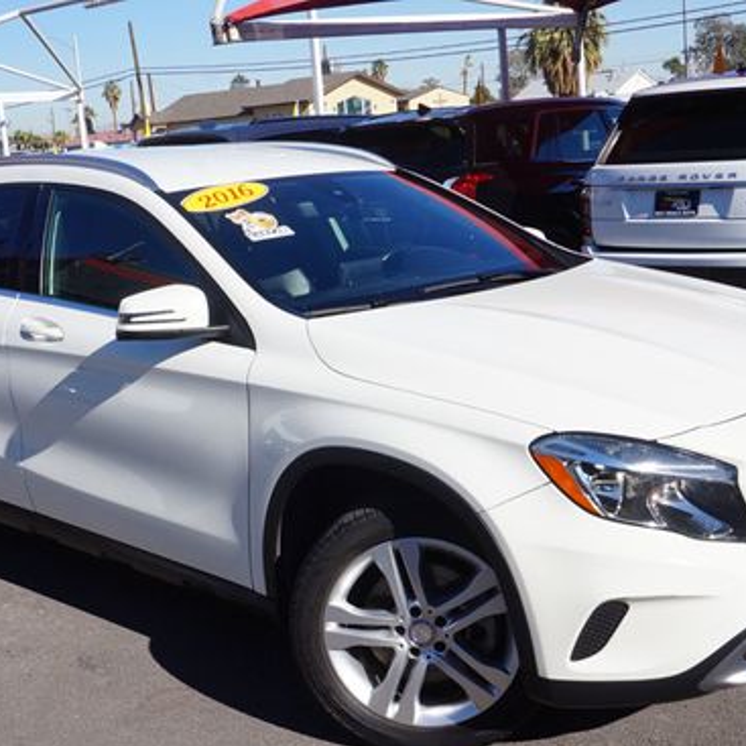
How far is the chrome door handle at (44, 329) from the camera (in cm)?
367.9
